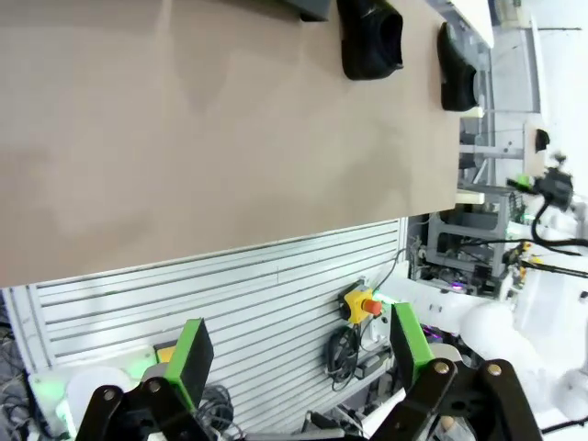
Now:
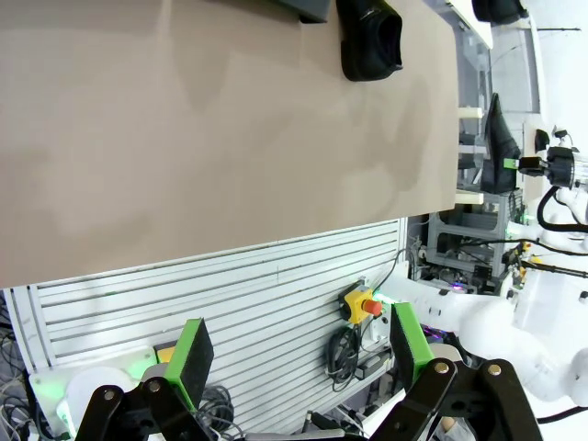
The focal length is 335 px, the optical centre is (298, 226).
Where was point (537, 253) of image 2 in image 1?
[537, 253]
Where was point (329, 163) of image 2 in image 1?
[329, 162]
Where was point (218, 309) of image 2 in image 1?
[217, 308]
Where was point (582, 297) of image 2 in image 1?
[582, 297]
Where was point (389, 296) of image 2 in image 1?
[388, 296]
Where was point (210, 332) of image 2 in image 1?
[210, 331]
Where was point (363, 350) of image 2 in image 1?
[362, 350]
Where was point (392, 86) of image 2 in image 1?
[393, 85]
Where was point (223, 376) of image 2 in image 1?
[223, 375]
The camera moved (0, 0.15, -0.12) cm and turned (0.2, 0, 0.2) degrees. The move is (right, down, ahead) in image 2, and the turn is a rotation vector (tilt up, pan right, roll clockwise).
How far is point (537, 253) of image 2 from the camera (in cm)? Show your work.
In image 1: (537, 253)
Lens distortion: too large to triangulate
Depth by eye ~ 244.4 cm
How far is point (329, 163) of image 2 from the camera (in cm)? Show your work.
In image 1: (329, 162)
Lens distortion: small
With the camera's turn undone = (329, 162) rotated by (-0.2, 0, -0.2) degrees = (329, 163)
Parallax in x = 329 - 329 = 0 px, too small to triangulate
Depth by eye ~ 56.9 cm
